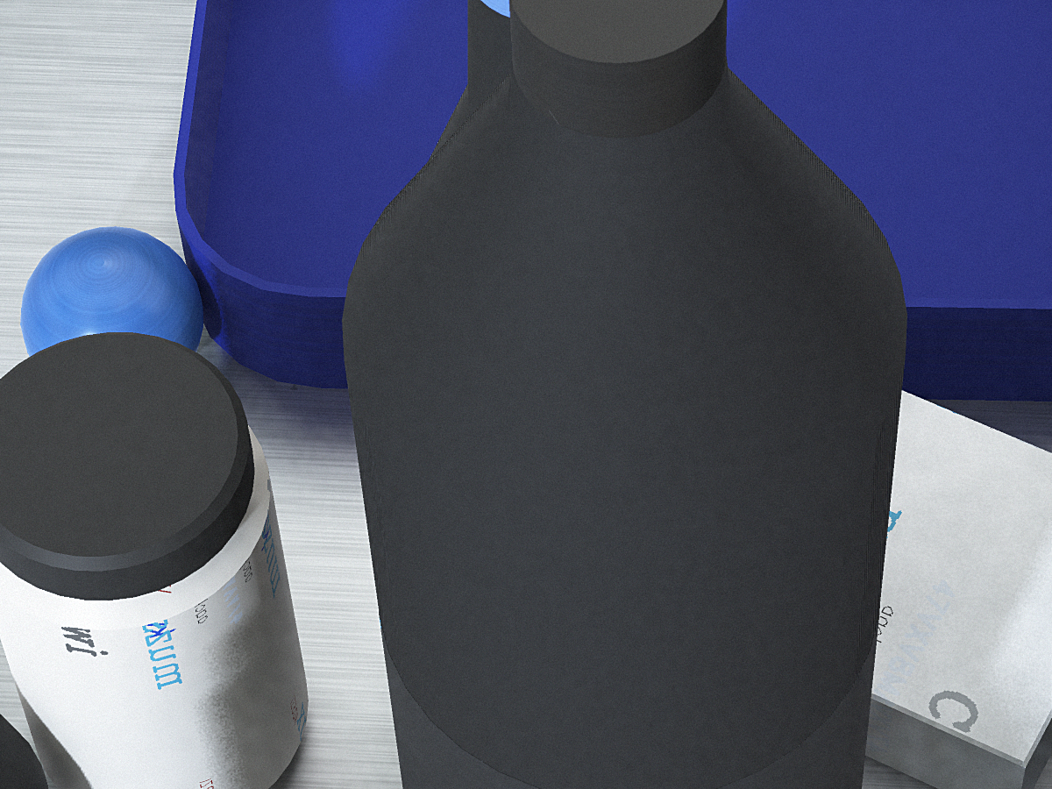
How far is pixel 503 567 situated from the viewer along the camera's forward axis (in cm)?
50.4

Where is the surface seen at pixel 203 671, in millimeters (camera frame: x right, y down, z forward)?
(-65, 56, 675)

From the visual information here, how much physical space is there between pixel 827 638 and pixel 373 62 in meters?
0.345

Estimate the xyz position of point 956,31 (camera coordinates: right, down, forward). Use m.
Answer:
(0.110, -0.093, 0.849)

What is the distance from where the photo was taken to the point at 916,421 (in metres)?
0.752

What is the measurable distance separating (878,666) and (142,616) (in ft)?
0.541

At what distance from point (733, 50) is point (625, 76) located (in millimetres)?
405

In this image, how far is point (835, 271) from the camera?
49.5 cm

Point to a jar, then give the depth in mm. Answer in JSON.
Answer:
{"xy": [144, 572], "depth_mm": 643}

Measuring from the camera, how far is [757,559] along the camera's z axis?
1.649 ft

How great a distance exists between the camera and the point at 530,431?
48.7 cm

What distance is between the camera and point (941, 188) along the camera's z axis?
2.692ft

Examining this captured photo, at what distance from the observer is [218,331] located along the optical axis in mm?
799

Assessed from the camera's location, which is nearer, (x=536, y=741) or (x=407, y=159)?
(x=536, y=741)

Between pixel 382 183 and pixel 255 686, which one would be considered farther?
pixel 382 183

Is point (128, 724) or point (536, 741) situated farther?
point (128, 724)

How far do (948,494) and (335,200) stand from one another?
17.9 cm

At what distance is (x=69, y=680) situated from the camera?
0.673 m
